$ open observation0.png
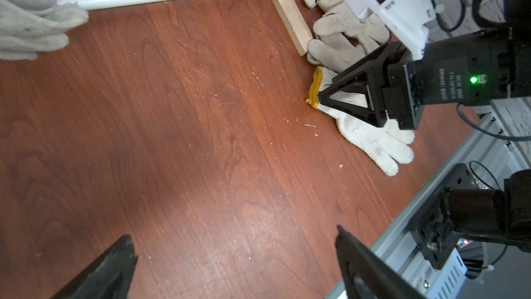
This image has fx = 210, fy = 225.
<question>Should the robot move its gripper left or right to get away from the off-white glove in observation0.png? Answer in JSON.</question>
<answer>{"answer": "right"}</answer>
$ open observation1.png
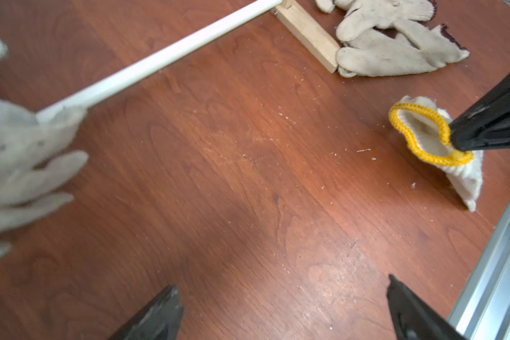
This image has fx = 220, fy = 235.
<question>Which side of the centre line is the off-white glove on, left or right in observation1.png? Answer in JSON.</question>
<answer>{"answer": "right"}</answer>
